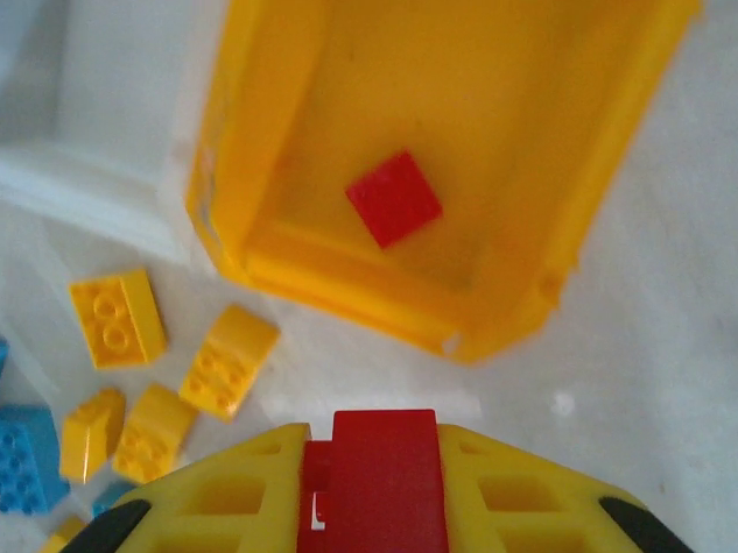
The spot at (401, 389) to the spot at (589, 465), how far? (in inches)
4.2 inches
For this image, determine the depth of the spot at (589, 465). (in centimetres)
24.2 centimetres
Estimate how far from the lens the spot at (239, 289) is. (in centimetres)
24.0 centimetres
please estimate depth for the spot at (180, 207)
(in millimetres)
149 millimetres
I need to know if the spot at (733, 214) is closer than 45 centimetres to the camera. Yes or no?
yes
